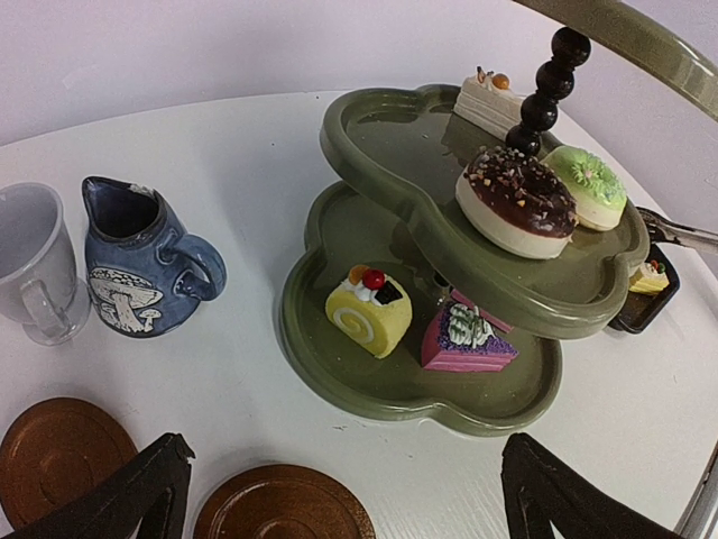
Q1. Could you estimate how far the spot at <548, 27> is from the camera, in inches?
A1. About 24.7 in

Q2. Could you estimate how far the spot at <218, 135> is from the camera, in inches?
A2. About 16.4 in

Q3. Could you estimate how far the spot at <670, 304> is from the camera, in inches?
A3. About 16.5 in

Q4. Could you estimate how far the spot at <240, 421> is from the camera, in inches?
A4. About 9.2 in

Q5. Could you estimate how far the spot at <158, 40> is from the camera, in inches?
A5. About 14.8 in

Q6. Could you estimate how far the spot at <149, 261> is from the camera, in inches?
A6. About 8.6 in

